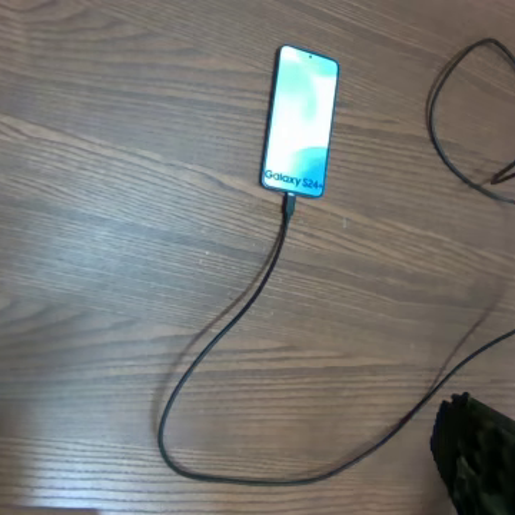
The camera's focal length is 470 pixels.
Length of the phone at column 296, row 156? Roughly is fine. Tell me briefly.
Best guess, 15 cm.

